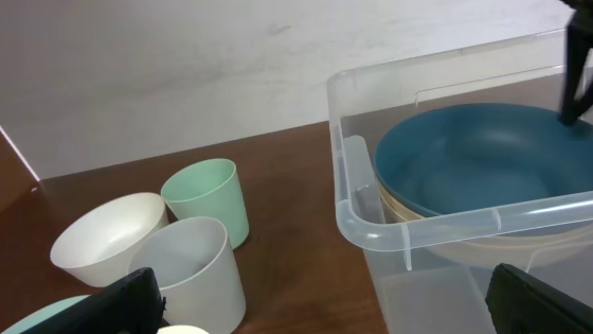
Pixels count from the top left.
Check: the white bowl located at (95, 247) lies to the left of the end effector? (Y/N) Y
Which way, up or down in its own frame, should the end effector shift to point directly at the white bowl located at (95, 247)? down
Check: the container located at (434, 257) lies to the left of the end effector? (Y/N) N
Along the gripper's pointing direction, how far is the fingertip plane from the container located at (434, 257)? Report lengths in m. 0.067 m
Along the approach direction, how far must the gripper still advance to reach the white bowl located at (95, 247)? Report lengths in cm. 24.2 cm
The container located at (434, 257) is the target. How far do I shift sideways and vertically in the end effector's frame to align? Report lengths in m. right 0.055 m and down 0.049 m
